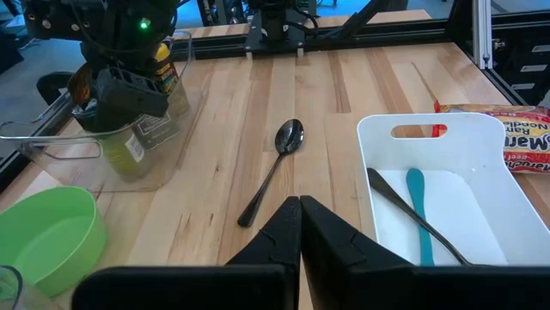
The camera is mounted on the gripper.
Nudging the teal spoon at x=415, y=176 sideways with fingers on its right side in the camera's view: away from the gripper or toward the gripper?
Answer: toward the gripper
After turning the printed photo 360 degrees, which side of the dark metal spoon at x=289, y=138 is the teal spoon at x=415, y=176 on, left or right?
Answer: right
